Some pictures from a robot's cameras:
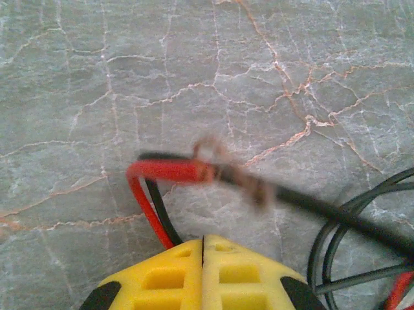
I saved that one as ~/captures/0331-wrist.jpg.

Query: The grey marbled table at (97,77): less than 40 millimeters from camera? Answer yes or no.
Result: no
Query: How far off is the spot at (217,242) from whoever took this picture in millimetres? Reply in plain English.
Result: Estimated at 84 millimeters.
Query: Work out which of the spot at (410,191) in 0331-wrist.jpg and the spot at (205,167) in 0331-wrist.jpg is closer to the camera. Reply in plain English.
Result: Should be the spot at (205,167) in 0331-wrist.jpg.
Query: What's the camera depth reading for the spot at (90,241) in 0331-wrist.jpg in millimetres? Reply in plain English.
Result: That's 89 millimeters.
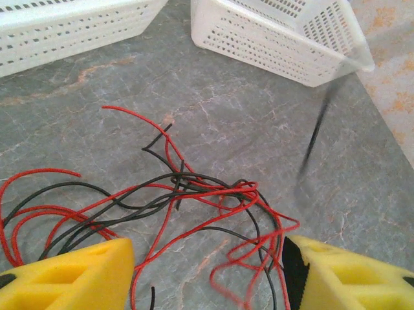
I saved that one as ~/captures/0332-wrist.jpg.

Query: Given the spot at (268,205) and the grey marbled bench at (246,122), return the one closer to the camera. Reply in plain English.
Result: It's the spot at (268,205).
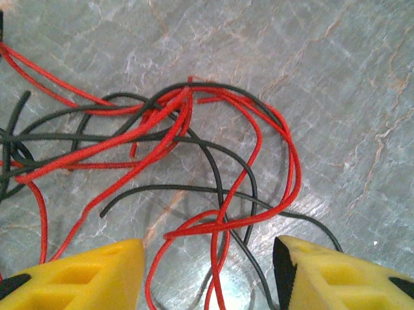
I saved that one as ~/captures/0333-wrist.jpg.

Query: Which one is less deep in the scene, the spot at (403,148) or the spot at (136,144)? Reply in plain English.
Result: The spot at (136,144) is the nearer one.
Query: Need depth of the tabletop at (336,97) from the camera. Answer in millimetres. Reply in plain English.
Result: Approximately 191 millimeters.
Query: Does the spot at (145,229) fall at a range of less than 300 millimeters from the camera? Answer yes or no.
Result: yes
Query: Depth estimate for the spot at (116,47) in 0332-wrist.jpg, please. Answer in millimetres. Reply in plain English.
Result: Estimated at 343 millimeters.
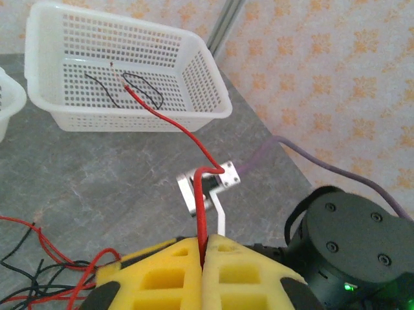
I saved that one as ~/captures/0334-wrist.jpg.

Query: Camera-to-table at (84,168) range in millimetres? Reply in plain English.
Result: That's 435 millimeters.
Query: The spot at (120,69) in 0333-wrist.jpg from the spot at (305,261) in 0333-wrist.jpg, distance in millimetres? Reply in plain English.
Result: It's about 158 millimeters.
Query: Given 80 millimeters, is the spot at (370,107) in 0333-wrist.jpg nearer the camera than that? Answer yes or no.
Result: no
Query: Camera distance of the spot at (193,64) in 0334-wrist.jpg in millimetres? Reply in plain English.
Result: I'd say 613 millimeters.
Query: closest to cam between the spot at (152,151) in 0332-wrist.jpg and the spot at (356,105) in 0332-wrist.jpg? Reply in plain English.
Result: The spot at (152,151) in 0332-wrist.jpg is closer to the camera.
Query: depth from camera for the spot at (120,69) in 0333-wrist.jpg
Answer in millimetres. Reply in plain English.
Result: The camera is 171 millimeters from the spot at (120,69) in 0333-wrist.jpg.
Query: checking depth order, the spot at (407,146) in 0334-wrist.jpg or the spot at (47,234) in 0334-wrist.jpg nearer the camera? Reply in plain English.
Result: The spot at (47,234) in 0334-wrist.jpg, it seems.
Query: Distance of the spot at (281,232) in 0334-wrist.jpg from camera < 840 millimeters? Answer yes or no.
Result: yes
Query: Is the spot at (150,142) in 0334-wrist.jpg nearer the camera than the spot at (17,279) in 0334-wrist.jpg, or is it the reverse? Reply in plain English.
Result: Going with the spot at (17,279) in 0334-wrist.jpg.
